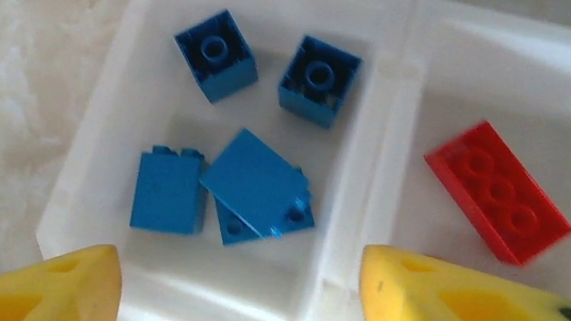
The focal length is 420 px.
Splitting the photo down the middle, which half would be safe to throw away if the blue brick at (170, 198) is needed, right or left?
right
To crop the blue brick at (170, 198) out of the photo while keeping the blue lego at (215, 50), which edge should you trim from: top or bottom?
bottom
